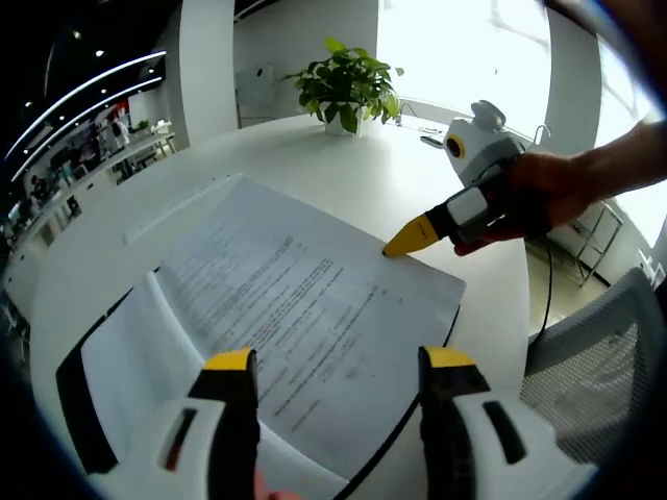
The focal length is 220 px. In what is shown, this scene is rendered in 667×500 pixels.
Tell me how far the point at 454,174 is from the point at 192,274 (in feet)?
1.891

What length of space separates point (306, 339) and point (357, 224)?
177mm

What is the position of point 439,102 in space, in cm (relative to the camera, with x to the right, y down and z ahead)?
(100.2, -144.5, 162.8)

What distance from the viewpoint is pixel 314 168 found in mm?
446

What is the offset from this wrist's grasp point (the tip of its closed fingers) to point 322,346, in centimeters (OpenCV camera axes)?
(-1.5, 1.6, 4.3)

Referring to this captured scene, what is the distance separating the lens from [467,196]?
0.145 meters

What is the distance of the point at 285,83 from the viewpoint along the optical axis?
7.196ft

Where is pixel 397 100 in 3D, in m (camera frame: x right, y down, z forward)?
(0.210, -0.519, 0.614)

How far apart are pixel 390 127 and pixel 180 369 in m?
1.093

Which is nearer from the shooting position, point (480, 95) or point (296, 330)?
point (296, 330)

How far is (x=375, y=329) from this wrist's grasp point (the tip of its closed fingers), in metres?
0.061

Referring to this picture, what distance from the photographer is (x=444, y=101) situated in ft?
5.222

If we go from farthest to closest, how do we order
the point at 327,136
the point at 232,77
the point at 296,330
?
the point at 232,77
the point at 327,136
the point at 296,330

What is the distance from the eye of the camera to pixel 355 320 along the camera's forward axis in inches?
6.90

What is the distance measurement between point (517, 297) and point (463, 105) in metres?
2.189

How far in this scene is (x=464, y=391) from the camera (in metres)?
0.061

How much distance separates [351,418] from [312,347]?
63 mm

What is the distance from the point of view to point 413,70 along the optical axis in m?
1.533

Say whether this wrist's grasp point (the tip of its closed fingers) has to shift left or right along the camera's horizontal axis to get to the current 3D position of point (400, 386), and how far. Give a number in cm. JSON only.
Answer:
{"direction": "right", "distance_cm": 4.3}

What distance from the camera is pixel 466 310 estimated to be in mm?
191

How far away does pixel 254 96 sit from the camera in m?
2.450

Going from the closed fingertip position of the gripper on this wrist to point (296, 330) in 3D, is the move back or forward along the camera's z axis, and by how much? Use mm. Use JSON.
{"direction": "forward", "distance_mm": 52}

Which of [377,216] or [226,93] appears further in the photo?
[226,93]

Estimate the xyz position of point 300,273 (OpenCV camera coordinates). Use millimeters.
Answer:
(-36, 23, 212)

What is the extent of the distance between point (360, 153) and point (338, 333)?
492 millimetres

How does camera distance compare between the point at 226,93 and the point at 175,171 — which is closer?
the point at 175,171

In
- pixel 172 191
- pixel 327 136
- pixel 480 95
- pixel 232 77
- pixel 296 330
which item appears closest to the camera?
pixel 296 330
